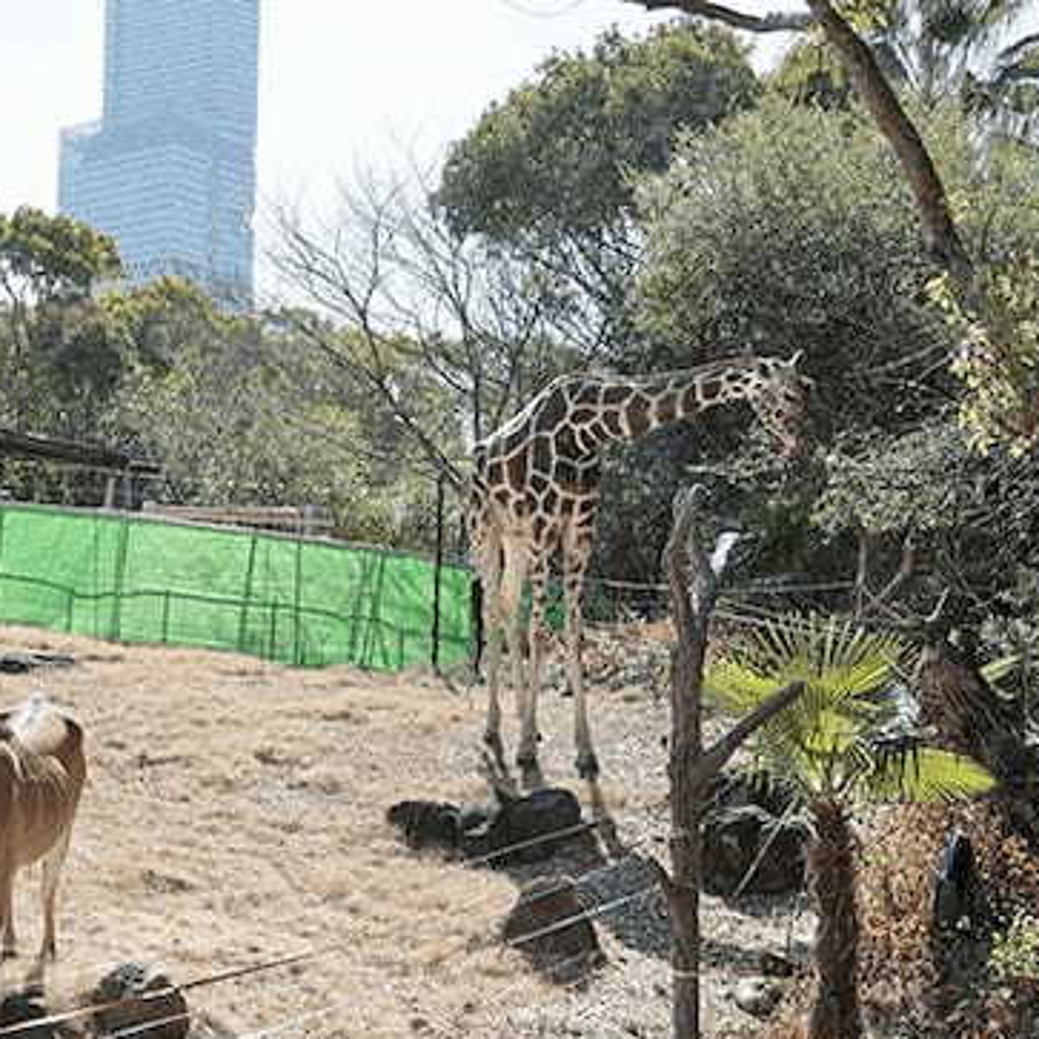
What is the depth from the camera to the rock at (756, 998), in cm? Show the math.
Edge pixels: (729, 995), (783, 995)
Actual size across the view ~ 23.7 cm
Apparent size = 783 - 729 = 54 px
Focal length ~ 1700 px
Distance from the camera = focal length * actual size / apparent size = 1700 * 23.7 / 54 = 746.1 cm
